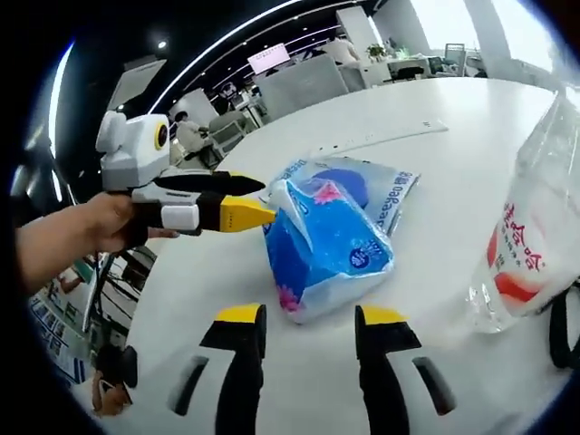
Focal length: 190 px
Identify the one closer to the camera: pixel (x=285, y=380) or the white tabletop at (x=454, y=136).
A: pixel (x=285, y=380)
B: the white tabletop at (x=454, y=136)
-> A
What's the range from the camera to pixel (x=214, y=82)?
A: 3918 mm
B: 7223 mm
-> A
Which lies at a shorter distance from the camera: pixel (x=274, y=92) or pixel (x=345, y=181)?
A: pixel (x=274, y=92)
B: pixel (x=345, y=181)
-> B
